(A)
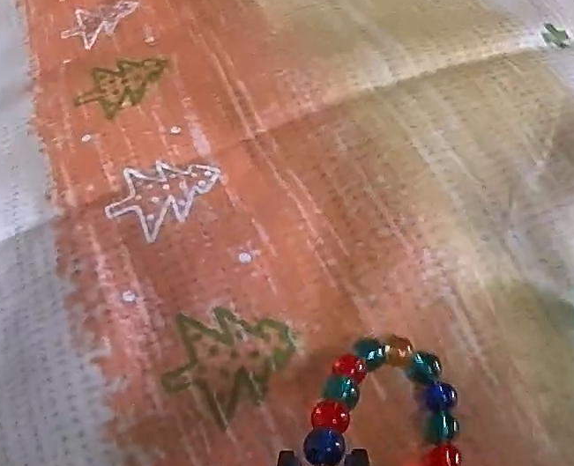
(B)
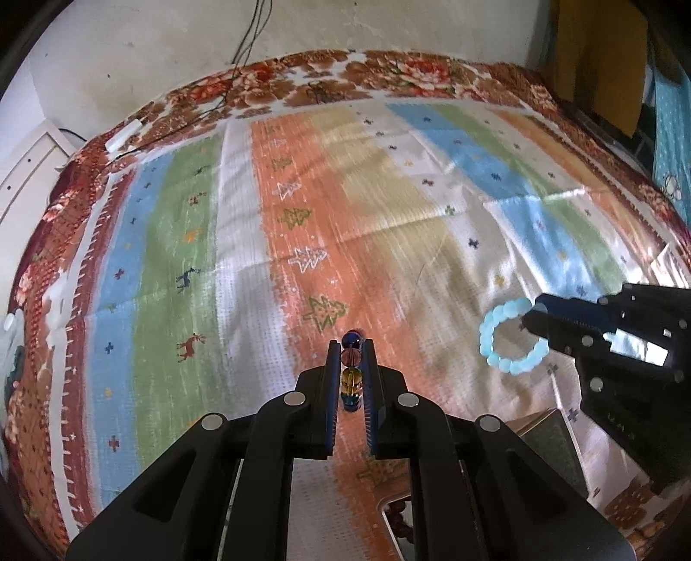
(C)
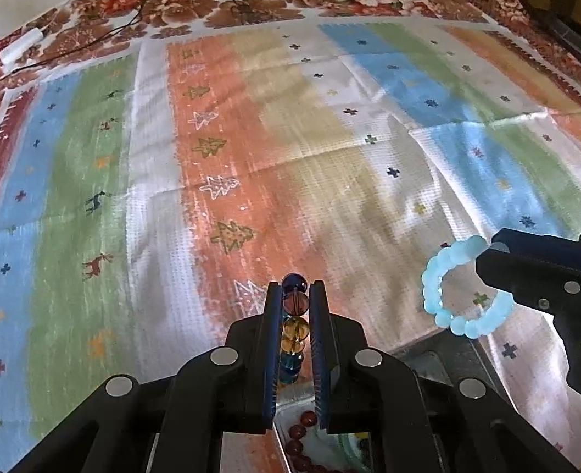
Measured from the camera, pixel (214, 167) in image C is 374 mm away.
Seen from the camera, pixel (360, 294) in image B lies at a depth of 261 mm.
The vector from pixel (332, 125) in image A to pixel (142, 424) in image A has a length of 125 mm.
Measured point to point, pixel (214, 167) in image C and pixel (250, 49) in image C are 305 mm apart.
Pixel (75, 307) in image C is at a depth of 265 mm.
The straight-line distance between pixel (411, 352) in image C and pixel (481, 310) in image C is 111 mm.
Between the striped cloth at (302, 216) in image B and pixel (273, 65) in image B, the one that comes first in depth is the striped cloth at (302, 216) in image B.
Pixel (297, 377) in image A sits 152 mm from the camera.
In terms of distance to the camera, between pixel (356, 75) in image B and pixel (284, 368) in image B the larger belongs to pixel (356, 75) in image B.
